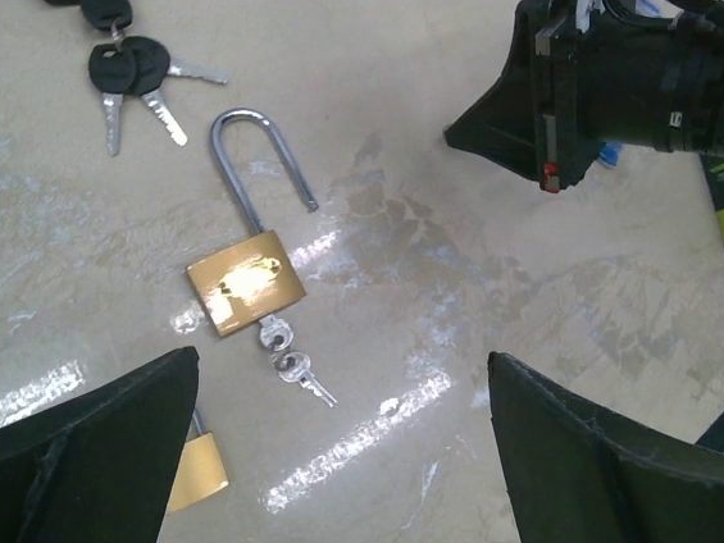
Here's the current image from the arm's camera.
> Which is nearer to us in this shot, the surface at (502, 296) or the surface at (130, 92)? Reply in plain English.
That would be the surface at (130, 92).
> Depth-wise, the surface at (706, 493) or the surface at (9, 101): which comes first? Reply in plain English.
The surface at (706, 493), it seems.
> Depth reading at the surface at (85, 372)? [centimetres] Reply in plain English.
26.6 cm, roughly.
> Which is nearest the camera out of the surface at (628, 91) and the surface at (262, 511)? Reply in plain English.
the surface at (628, 91)
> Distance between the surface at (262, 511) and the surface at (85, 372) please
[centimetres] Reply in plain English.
12.4 cm or so.
